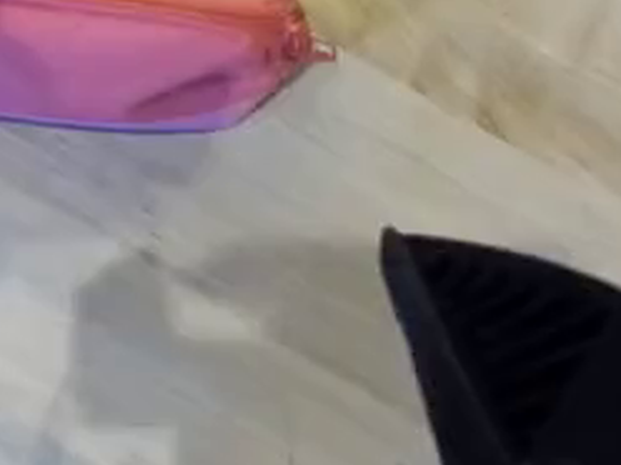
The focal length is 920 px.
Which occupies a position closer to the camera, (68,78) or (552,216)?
(68,78)

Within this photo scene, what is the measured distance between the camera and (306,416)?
1.447ft

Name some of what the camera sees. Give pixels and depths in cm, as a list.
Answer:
- bag (31, 28): 34.1 cm

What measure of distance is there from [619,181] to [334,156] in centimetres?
13.5

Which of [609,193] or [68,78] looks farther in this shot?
[609,193]

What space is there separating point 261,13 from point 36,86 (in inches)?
3.78

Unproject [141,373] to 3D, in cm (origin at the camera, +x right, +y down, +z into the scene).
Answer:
(-8.0, 6.7, 43.0)

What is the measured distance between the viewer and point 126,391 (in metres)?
0.43

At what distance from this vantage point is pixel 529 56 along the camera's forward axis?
1.498 feet

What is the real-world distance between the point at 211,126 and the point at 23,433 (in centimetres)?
17.0

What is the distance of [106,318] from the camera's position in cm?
42.8

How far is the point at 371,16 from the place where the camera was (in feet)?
1.46

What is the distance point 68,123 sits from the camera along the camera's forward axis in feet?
1.26

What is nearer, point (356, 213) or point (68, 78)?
point (68, 78)

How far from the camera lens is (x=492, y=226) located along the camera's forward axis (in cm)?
45.4

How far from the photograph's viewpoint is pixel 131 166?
43.0 cm

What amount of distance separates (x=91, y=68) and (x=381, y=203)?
161 mm

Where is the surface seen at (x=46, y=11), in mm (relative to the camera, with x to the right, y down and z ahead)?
(-101, -86, 339)
